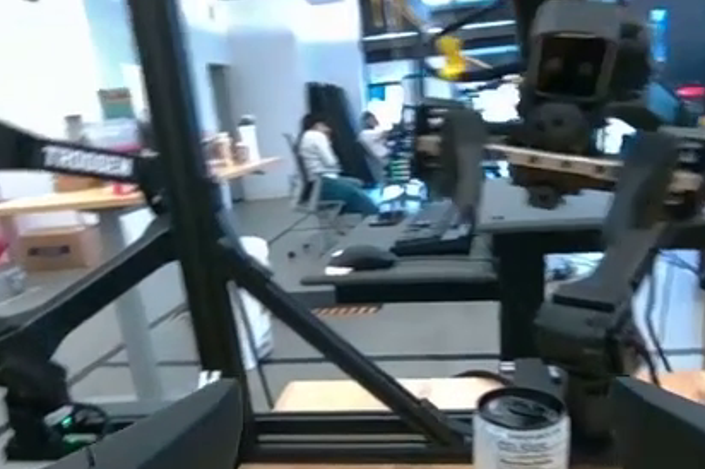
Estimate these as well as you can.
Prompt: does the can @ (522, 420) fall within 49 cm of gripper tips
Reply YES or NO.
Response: YES.

